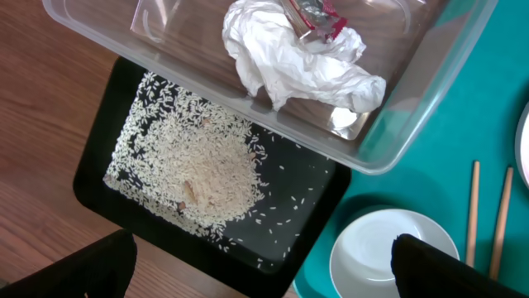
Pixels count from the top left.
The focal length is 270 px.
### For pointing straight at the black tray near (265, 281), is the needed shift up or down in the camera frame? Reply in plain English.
I'd say down.

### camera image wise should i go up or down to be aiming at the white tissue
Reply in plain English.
I'd say up.

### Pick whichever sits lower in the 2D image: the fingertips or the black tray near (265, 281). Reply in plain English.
The black tray near (265, 281) is lower in the 2D image.

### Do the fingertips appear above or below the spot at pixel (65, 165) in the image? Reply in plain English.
In the image, the fingertips are below the spot at pixel (65, 165).

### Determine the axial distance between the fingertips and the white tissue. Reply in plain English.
177 mm more.

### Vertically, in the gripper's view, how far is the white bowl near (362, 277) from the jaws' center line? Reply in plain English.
Move 198 mm down.

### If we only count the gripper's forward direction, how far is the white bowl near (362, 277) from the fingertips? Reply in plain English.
Looks like 143 mm.

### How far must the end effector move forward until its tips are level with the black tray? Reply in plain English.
The black tray is 150 mm ahead.

